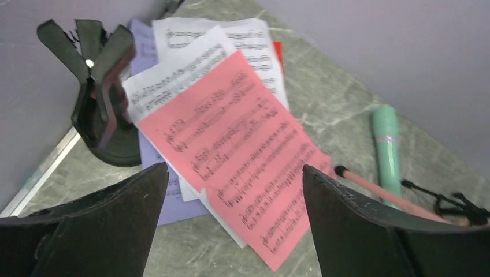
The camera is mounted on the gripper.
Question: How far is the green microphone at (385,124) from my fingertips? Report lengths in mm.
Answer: 436 mm.

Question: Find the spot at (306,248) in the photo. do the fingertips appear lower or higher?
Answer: Higher.

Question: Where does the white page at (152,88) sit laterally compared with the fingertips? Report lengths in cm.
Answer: 12.9 cm to the left.

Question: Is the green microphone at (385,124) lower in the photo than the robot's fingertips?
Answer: No.

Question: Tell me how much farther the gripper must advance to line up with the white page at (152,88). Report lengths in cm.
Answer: 20.3 cm.

